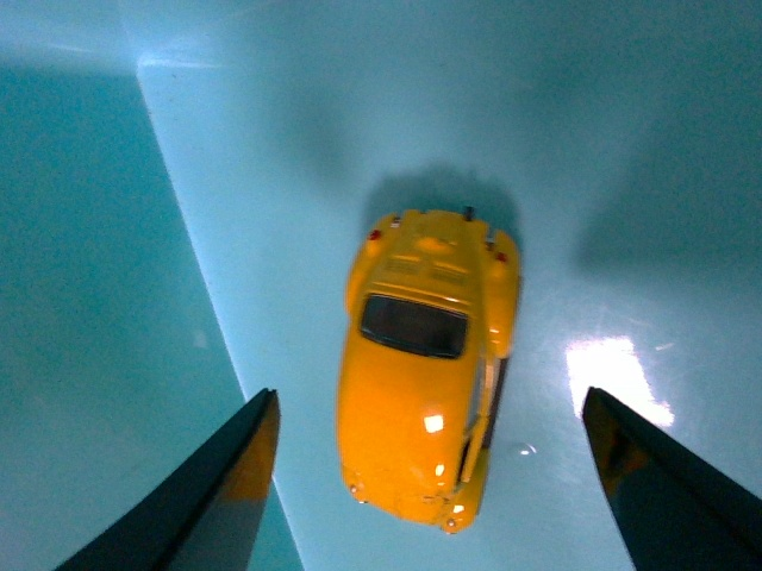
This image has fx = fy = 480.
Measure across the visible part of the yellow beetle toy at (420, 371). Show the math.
True span ≈ 8.2 cm
Endpoints: (397, 515), (446, 211)
Span in the image = √((446 - 397)² + (515 - 211)²) = 308 px
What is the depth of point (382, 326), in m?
0.118
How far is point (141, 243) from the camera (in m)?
0.168
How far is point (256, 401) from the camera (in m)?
0.093
